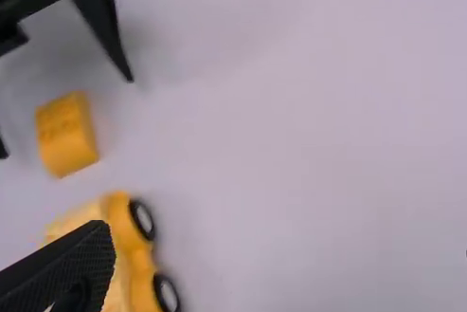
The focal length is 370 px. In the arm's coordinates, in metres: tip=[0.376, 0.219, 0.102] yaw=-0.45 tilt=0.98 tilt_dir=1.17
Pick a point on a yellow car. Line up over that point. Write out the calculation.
Yellow car: pixel (141, 298)
Where the gripper would land: (311, 283)
Error right in the picture ≈ -0.086 m
Error up in the picture ≈ -0.008 m
Picture right, in the arm's axes = (cos(yaw), sin(yaw)) = (cos(-0.45), sin(-0.45)) = (0.900, -0.435)
Picture up, in the arm's axes = (-sin(yaw), cos(yaw)) = (0.435, 0.900)
Move = error right × picture right + error up × picture up = -0.086 × (0.900, -0.435) + (-0.008) × (0.435, 0.900) = (-0.081, 0.030) m
Target = tip + move = (0.376, 0.219) + (-0.081, 0.030) = (0.295, 0.249) m
Length of the move = √((-0.081)² + 0.030²) = 0.086 m
Lined up already (within 0.02 m)? 0.086 ≥ 0.02, so no
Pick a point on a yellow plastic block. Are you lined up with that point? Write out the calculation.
Yellow plastic block: pixel (63, 122)
Where the gripper would land: (311, 283)
Error right in the picture ≈ -0.166 m
Error up in the picture ≈ 0.100 m
Picture right, in the arm's axes = (cos(yaw), sin(yaw)) = (cos(-0.45), sin(-0.45)) = (0.900, -0.435)
Picture up, in the arm's axes = (-sin(yaw), cos(yaw)) = (0.435, 0.900)
Move = error right × picture right + error up × picture up = -0.166 × (0.900, -0.435) + 0.100 × (0.435, 0.900) = (-0.106, 0.162) m
Target = tip + move = (0.376, 0.219) + (-0.106, 0.162) = (0.270, 0.381) m
Length of the move = √((-0.106)² + 0.162²) = 0.194 m
Lined up (within 0.02 m)? 0.194 ≥ 0.02, so no
